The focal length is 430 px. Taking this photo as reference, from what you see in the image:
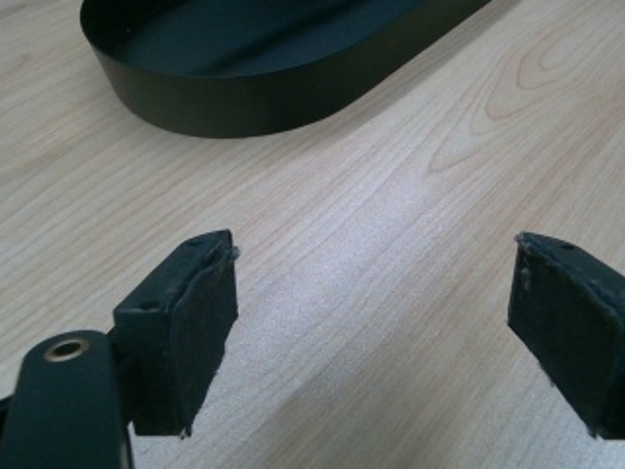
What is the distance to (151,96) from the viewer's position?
0.601 feet

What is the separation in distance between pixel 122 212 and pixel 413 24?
15.7 cm

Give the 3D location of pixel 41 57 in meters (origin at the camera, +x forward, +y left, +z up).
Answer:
(0.243, 0.151, 0.099)

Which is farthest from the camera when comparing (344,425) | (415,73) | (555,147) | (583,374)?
(415,73)

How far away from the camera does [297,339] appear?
13.4cm

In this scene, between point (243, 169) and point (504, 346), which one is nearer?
point (504, 346)

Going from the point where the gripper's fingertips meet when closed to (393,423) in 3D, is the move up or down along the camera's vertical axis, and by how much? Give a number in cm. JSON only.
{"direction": "down", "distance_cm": 4.5}

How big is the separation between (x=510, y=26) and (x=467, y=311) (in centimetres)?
18.4

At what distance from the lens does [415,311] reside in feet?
0.447

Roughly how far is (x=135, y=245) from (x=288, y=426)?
88mm

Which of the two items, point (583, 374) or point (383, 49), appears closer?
point (583, 374)

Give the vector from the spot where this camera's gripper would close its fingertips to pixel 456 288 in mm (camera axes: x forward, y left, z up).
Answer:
(27, -33, -11)

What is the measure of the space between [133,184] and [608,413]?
173mm

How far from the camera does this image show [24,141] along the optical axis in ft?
0.658

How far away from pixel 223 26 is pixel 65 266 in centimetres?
16.3

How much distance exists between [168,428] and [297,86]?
142mm

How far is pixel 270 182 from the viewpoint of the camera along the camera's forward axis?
175 millimetres

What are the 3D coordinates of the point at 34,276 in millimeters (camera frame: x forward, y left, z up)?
(155, 99, -15)

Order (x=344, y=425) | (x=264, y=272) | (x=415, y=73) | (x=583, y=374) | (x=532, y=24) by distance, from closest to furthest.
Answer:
1. (x=583, y=374)
2. (x=344, y=425)
3. (x=264, y=272)
4. (x=415, y=73)
5. (x=532, y=24)

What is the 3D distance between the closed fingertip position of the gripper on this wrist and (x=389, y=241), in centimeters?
4.2

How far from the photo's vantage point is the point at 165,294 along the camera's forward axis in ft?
0.238

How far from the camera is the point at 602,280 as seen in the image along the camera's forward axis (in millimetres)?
71

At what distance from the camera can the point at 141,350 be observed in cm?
6.9

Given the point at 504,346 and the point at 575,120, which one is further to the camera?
the point at 575,120

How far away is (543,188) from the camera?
6.39 inches

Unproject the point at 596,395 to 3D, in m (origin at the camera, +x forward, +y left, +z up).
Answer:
(0.068, -0.048, -0.027)

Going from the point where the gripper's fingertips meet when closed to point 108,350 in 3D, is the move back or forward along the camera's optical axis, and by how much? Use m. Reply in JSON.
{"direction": "back", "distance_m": 0.047}
